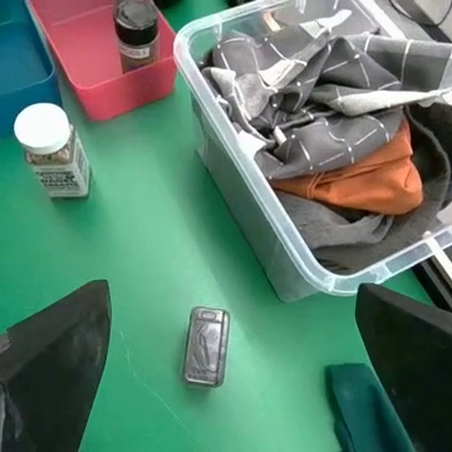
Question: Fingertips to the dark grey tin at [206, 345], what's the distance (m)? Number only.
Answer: 0.213

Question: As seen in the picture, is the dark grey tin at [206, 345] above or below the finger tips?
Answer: below

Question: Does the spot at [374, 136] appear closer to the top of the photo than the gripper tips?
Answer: yes

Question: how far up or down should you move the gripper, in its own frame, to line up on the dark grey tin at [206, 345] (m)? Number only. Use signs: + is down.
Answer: 0.137

